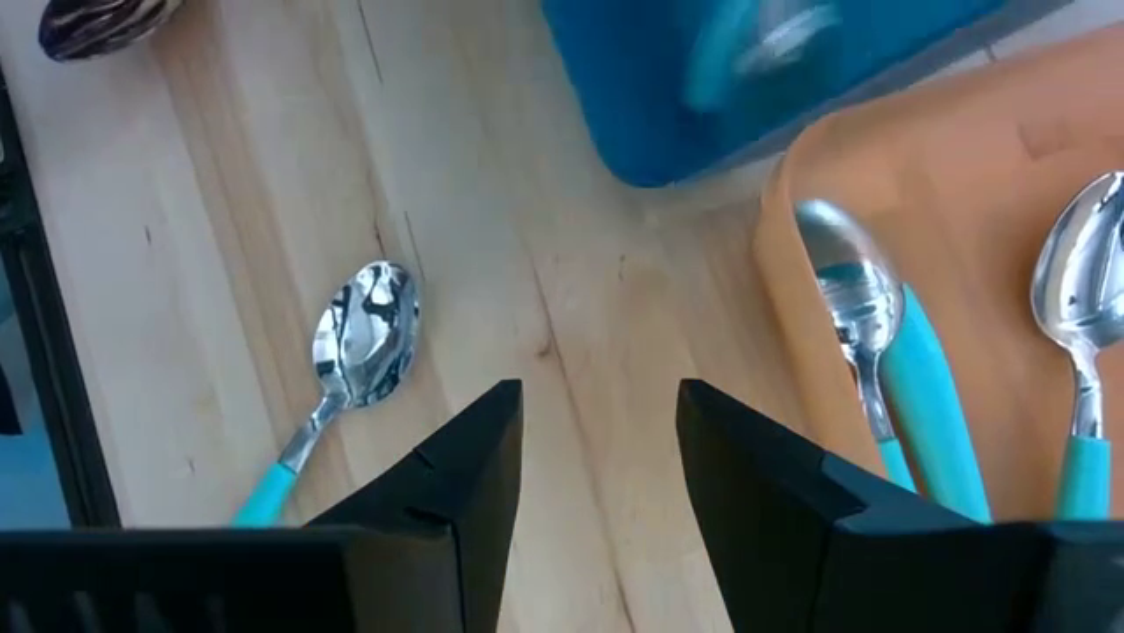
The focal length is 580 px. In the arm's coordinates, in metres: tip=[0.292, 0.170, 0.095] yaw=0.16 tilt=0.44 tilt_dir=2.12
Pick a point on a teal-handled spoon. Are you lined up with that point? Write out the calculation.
Teal-handled spoon: pixel (360, 343)
Going straight down, the gripper lands at: (640, 383)
Offset right in the picture ~ -0.093 m
Offset up in the picture ~ 0.014 m
Picture right, in the arm's axes = (cos(yaw), sin(yaw)) = (cos(0.16), sin(0.16)) = (0.987, 0.159)
Picture up, in the arm's axes = (-sin(yaw), cos(yaw)) = (-0.159, 0.987)
Move = offset right * picture right + offset up * picture up = -0.093 * (0.987, 0.159) + 0.014 * (-0.159, 0.987) = (-0.094, -0.001) m
Goal = tip + move = (0.292, 0.170) + (-0.094, -0.001) = (0.198, 0.169) m
Distance to move = sqrt((-0.094)**2 + (-0.001)**2) = 0.094 m
Lined up (within 0.02 m)? 0.094 >= 0.02, so no
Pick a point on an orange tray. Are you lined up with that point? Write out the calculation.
Orange tray: pixel (984, 194)
Going straight down, the gripper lands at: (640, 383)
Offset right in the picture ~ 0.117 m
Offset up in the picture ~ 0.065 m
Picture right, in the arm's axes = (cos(yaw), sin(yaw)) = (cos(0.16), sin(0.16)) = (0.987, 0.159)
Picture up, in the arm's axes = (-sin(yaw), cos(yaw)) = (-0.159, 0.987)
Move = offset right * picture right + offset up * picture up = 0.117 * (0.987, 0.159) + 0.065 * (-0.159, 0.987) = (0.105, 0.083) m
Goal = tip + move = (0.292, 0.170) + (0.105, 0.083) = (0.397, 0.253) m
Distance to move = sqrt(0.105**2 + 0.083**2) = 0.134 m
Lined up (within 0.02 m)? 0.134 >= 0.02, so no
